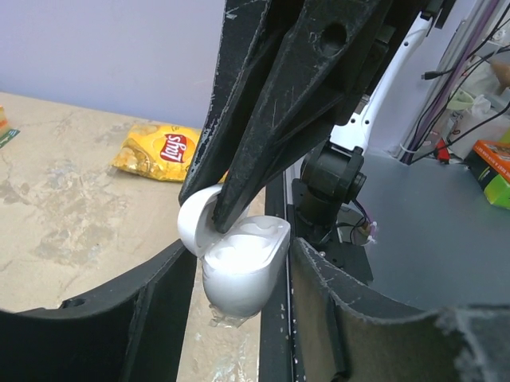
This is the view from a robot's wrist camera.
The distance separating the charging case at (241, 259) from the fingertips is 3.9 centimeters.
